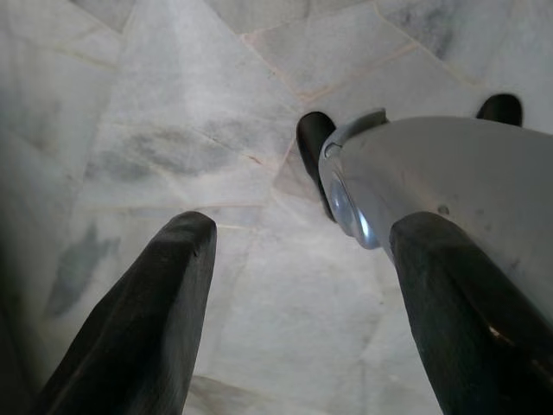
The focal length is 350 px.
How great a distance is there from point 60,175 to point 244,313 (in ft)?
1.377

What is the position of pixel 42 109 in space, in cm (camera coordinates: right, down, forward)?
(-41.3, -17.2, 61.6)

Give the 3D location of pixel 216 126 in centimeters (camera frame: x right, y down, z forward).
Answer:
(-10.3, -13.7, 60.2)

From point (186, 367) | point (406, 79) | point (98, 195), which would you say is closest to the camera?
point (186, 367)

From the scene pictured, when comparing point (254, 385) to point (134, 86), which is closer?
point (134, 86)

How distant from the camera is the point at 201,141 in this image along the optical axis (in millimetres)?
610

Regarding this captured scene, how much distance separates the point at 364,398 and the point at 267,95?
1.989ft

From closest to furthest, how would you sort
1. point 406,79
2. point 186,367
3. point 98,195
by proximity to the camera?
point 186,367 < point 406,79 < point 98,195

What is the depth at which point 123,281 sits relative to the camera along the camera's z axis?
0.219ft

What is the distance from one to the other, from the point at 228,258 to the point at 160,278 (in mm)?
575

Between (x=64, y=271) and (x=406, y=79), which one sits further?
(x=64, y=271)

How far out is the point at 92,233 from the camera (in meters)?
0.645

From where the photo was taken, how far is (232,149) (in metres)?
0.607

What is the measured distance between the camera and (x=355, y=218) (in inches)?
10.57

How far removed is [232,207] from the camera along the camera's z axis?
0.628 meters

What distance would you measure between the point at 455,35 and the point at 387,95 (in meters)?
0.136

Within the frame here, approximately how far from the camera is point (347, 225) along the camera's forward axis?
0.990 ft

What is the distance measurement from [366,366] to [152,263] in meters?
0.701

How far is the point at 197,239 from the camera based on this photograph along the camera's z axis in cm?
8.2

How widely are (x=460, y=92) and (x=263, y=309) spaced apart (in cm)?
50.6

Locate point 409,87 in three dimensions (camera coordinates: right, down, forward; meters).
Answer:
(0.217, -0.192, 0.562)

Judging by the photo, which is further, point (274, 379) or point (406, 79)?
point (274, 379)

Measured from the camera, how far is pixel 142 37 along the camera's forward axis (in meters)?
0.582
